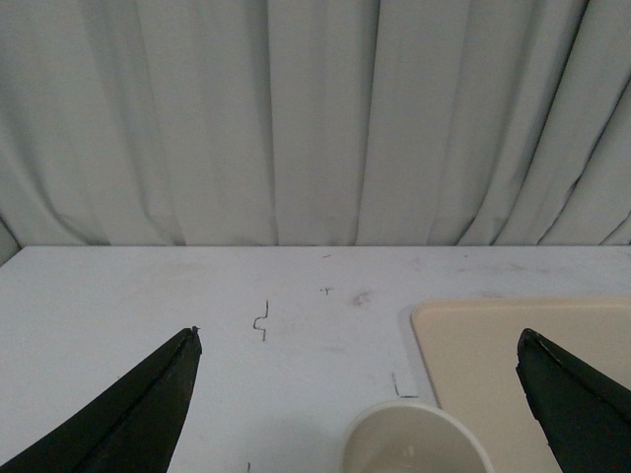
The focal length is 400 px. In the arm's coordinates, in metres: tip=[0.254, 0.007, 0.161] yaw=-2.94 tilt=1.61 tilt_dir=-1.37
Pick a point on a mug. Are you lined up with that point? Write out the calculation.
Mug: pixel (414, 439)
Spot straight below the gripper: below the picture
Error right in the picture ~ 0.068 m
Error up in the picture ~ 0.104 m
Picture right, in the arm's axes = (cos(yaw), sin(yaw)) = (cos(-2.94), sin(-2.94)) = (-0.980, -0.200)
Picture up, in the arm's axes = (-sin(yaw), cos(yaw)) = (0.200, -0.980)
Move = error right * picture right + error up * picture up = 0.068 * (-0.980, -0.200) + 0.104 * (0.200, -0.980) = (-0.046, -0.116) m
New position = tip + move = (0.254, 0.007) + (-0.046, -0.116) = (0.208, -0.109) m
Length of the move = sqrt((-0.046)**2 + (-0.116)**2) = 0.125 m
Lined up (within 0.02 m)? 0.125 >= 0.02, so no
